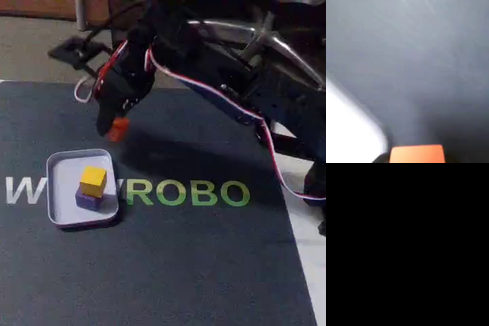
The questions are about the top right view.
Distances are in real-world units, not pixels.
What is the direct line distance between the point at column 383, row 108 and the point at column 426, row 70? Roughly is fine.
About 4 cm.
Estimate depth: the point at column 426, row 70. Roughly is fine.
Maybe 11 cm.
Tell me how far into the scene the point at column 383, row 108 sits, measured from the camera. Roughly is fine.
Depth: 12 cm.
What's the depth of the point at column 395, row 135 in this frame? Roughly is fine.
It's roughly 12 cm from the lens.
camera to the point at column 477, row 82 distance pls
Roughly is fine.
Close to 11 cm.
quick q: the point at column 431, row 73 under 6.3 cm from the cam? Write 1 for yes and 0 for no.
0
